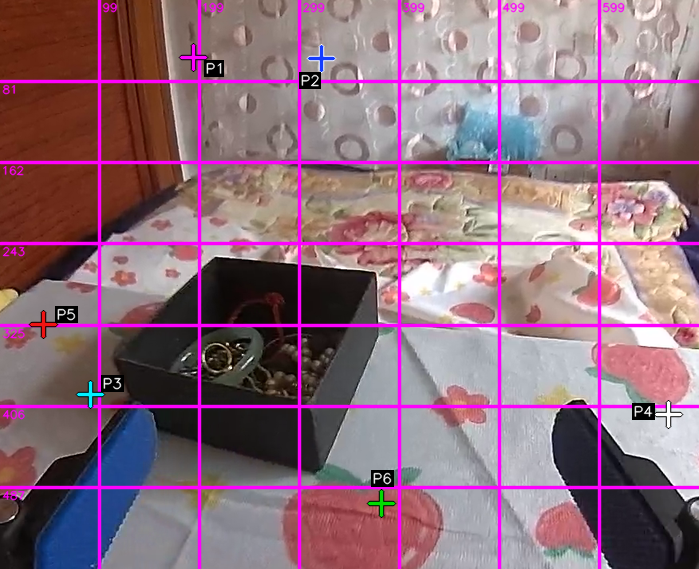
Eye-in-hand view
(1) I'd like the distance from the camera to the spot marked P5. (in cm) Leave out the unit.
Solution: 39.5
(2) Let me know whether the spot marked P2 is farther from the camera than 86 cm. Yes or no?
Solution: Yes.
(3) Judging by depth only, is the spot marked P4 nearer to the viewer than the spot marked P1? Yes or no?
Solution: Yes.
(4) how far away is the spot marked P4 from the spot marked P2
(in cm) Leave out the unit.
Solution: 202.2
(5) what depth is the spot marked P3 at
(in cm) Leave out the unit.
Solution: 31.6
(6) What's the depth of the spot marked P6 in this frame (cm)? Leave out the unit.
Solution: 23.7
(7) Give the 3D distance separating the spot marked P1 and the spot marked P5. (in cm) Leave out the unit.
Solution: 206.1
